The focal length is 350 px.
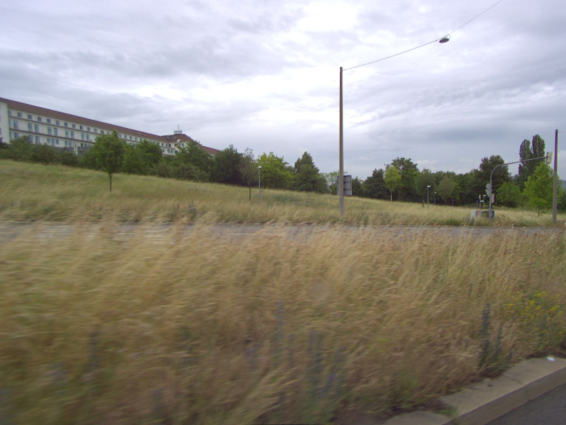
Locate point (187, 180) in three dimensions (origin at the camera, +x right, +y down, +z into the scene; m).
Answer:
(-12.48, -4.01, 45.73)

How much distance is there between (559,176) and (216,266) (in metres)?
57.2

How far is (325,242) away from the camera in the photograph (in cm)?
526

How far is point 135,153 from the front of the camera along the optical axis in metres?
68.4

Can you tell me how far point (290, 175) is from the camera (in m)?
78.3

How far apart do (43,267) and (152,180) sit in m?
41.1

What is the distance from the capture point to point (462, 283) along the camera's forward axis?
4.31 m

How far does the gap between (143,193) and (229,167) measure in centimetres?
4095

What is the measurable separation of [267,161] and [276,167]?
3998 mm

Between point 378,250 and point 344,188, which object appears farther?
point 344,188

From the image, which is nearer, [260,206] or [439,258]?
[439,258]

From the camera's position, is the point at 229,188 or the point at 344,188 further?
the point at 229,188

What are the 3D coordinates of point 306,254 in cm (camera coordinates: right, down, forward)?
(29, 50, 428)

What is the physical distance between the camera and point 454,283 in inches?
167

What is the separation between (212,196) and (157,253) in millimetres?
31163

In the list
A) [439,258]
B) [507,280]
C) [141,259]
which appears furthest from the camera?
[439,258]

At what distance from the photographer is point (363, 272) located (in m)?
4.34

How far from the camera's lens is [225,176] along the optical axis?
73153 millimetres

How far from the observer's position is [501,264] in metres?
5.17

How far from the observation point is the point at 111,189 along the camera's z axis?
29.7 m

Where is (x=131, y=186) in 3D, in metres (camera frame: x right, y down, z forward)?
(-14.80, -2.48, 34.32)

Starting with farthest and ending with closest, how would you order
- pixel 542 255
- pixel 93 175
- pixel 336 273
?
pixel 93 175
pixel 542 255
pixel 336 273

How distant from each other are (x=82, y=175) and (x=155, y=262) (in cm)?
3870
